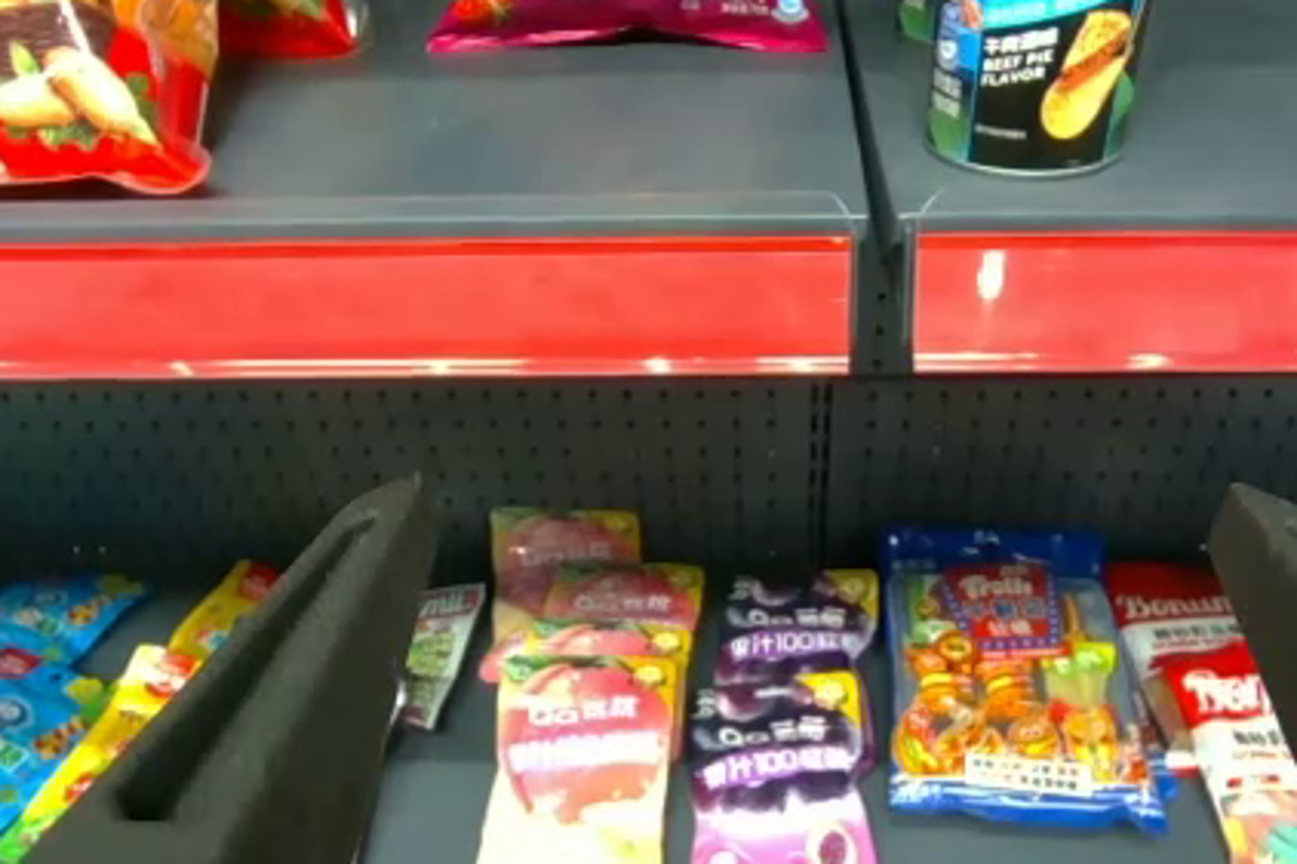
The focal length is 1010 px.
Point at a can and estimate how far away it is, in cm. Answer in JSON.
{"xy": [1034, 96], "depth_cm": 30.4}
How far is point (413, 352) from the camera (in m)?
0.303
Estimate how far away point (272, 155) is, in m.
0.339
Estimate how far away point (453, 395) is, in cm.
68.4
